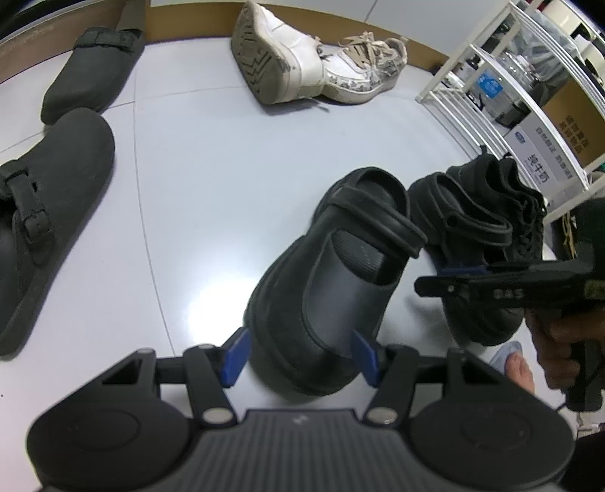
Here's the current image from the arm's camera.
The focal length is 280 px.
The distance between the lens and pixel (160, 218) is 267mm.
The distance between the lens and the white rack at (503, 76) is 368mm.
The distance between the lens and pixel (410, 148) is 455mm.
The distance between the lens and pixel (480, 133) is 581mm.
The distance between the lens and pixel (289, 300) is 200mm.
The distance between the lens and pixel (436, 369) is 84mm.
